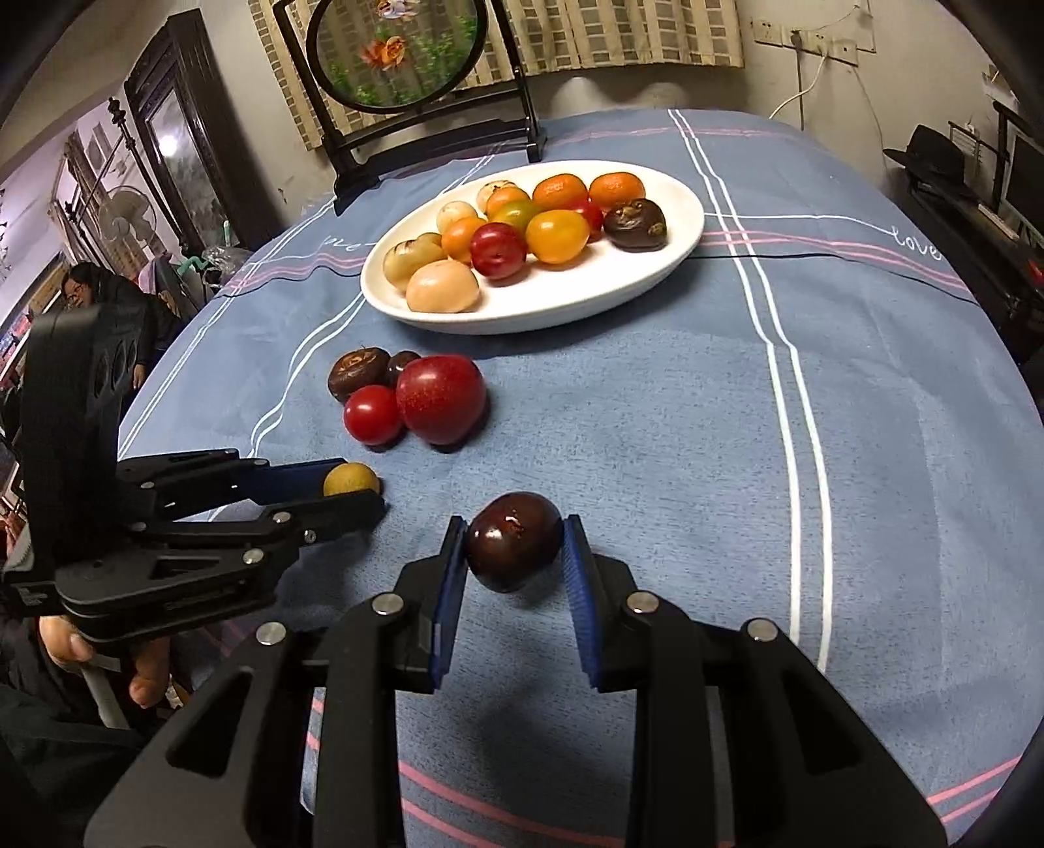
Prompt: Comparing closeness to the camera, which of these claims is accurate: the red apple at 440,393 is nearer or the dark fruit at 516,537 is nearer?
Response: The dark fruit is nearer.

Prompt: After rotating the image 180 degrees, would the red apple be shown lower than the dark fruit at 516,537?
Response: Yes.

